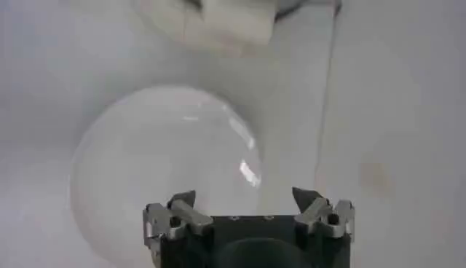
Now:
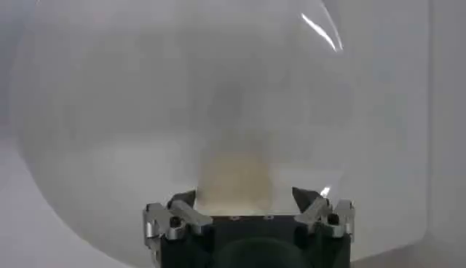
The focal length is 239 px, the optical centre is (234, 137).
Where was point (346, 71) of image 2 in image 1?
[260, 170]
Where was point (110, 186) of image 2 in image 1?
[106, 215]
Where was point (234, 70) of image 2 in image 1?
[194, 160]
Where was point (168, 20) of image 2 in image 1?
[163, 129]
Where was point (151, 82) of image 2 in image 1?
[145, 160]
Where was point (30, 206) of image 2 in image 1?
[55, 219]
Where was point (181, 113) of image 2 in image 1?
[158, 180]
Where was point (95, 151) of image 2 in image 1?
[103, 194]
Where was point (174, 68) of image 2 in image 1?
[160, 154]
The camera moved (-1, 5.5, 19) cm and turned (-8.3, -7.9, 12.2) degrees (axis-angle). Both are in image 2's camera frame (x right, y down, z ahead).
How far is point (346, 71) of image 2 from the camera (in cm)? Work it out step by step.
Same point in image 1: (260, 170)
Lens distortion: small
With the camera's turn undone = (260, 170) rotated by (8.3, 7.9, -12.2) degrees = (296, 126)
Shift in y = 126 - 71 = 55 px
Pixels from centre = 126 - 137 = -11 px
Depth = (focal length × move down - pixels from centre × move ahead) / shift = (239 × 5.5 - (-11) × 19) / 55 = (1314.5 - (-209)) / 55 = 1523.5 / 55 = 27.7 cm
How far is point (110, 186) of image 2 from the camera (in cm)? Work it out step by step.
Same point in image 1: (106, 215)
Lens distortion: small
With the camera's turn undone = (106, 215) rotated by (8.3, 7.9, -12.2) degrees = (163, 194)
Shift in x = 163 - 110 = 53 px
Pixels from centre = 163 - 234 = -71 px
Depth = (focal length × move right - pixels from centre × move ahead) / shift = (239 × (-1) - (-71) × 19) / 53 = (-239 - (-1349)) / 53 = 1110 / 53 = 20.9 cm
